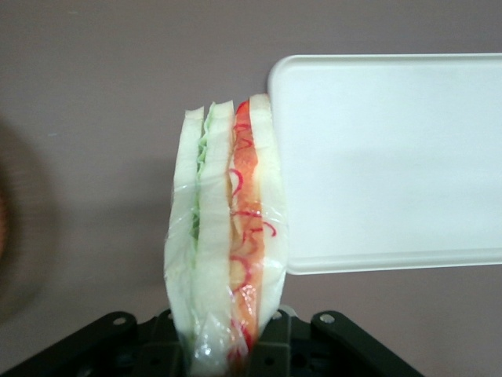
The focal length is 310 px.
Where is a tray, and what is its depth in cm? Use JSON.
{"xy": [392, 157], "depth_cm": 38.2}
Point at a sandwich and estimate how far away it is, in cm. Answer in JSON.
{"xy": [228, 236], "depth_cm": 11.2}
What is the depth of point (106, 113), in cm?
36.1
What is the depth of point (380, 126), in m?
0.38
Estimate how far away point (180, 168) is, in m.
0.14
